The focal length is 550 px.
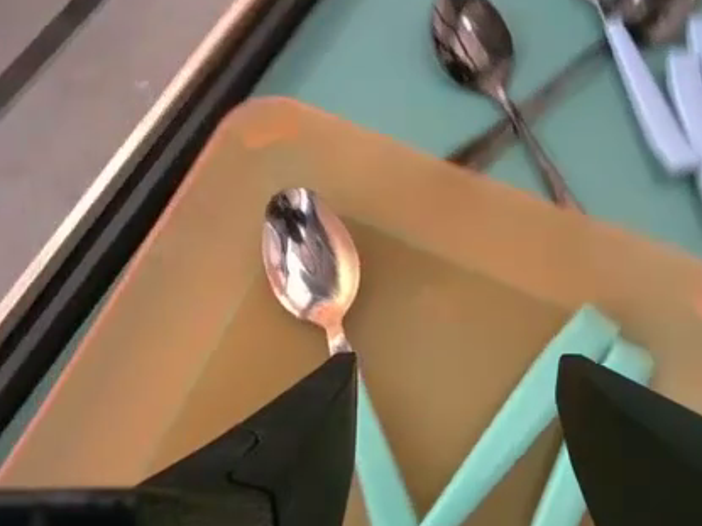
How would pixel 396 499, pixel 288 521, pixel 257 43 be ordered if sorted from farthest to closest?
pixel 257 43
pixel 396 499
pixel 288 521

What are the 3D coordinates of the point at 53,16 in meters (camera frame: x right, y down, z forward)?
(-0.733, -0.612, 1.460)

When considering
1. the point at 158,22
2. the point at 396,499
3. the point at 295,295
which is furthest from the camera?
the point at 158,22

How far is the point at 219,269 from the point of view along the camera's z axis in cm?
23.1

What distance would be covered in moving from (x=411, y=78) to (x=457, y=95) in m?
0.025

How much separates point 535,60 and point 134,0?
1.441 meters

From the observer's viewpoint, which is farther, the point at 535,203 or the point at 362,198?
the point at 362,198

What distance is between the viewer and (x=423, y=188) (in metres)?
0.197

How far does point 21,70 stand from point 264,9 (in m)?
1.391

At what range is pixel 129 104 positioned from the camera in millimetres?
1333

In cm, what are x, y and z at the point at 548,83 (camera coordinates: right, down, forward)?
(9.7, -8.7, 26.0)

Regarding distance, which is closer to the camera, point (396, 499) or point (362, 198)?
point (396, 499)

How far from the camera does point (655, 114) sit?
23.9 centimetres

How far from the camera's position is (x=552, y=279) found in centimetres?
21.1

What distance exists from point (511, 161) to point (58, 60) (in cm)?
145.9

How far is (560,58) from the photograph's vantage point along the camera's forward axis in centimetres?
26.5

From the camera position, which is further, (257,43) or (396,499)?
(257,43)

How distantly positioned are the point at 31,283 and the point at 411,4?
0.223 meters

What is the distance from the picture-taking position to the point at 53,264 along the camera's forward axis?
24.4 cm

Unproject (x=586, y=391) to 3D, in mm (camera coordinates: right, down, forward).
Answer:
(39, 21, 87)

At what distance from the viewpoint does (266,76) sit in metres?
0.282

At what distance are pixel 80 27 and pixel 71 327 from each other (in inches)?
56.73

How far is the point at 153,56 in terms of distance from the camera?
137.3 cm
